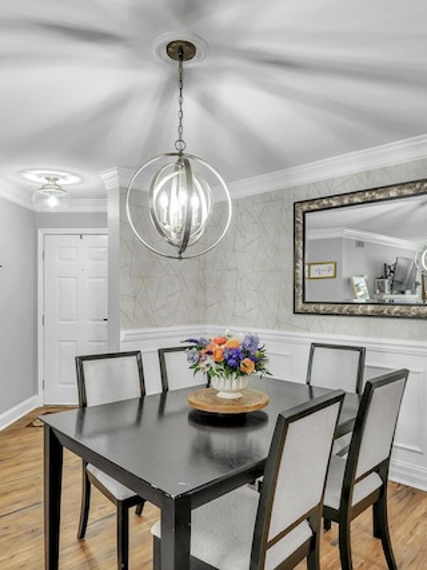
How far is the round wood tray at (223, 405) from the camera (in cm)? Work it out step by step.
Edges: (187, 400), (268, 401)
Physical size ≈ 38.9 cm
Size in pixels = √((268 - 187)² + (401 - 400)²) = 81 px
Focal length ≈ 420 px
Depth = focal length × physical size / size in pixels = 420 × 38.9 / 81 = 201.7 cm
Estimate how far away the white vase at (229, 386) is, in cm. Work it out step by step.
Edges: (210, 386), (247, 386)
Physical size ≈ 18.2 cm
Size in pixels = 247 - 210 = 37 px
Depth = focal length × physical size / size in pixels = 420 × 18.2 / 37 = 206.6 cm
